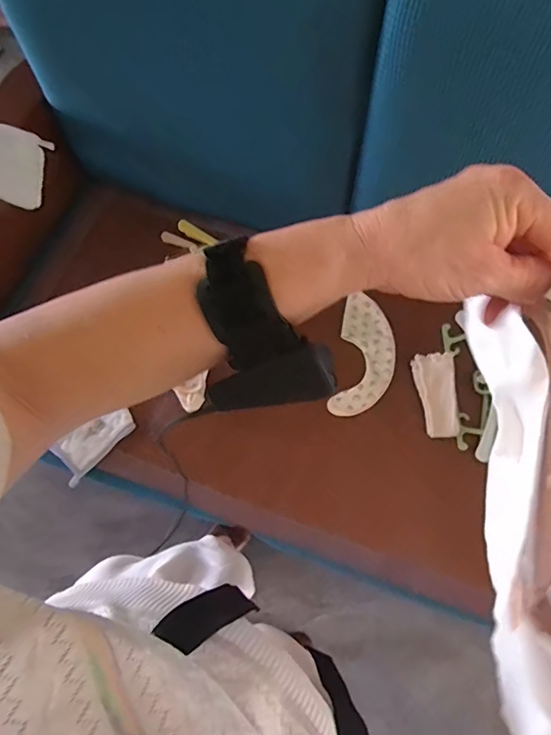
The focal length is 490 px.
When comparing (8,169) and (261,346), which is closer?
(261,346)

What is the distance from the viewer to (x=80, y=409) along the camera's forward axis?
268mm

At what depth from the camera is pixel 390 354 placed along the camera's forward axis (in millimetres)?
795

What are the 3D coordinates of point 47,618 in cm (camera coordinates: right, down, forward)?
(-9.3, 10.2, 20.0)

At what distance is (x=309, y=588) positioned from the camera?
102.6 centimetres

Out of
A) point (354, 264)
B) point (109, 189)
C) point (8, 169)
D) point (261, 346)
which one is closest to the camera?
point (354, 264)

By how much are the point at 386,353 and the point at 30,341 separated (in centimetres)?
62.5

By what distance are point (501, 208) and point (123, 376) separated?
20.5 centimetres

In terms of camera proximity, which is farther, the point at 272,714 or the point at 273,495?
the point at 273,495

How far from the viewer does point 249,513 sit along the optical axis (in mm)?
758

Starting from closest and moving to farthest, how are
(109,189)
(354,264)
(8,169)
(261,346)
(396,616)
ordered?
(354,264) < (261,346) < (8,169) < (109,189) < (396,616)

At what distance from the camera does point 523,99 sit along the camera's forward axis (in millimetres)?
672

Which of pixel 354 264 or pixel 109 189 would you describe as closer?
pixel 354 264

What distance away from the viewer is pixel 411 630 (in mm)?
991

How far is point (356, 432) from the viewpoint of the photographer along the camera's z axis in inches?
30.47

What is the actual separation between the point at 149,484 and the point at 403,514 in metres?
0.413

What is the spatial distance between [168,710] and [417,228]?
23.9 cm

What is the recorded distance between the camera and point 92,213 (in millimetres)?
822

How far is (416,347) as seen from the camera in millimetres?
790

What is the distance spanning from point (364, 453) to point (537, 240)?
0.569m

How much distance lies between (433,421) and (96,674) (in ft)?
2.124

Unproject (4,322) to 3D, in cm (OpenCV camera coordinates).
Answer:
(-14.1, -2.3, 25.6)

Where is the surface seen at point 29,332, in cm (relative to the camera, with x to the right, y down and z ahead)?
(-12.7, -1.8, 25.3)
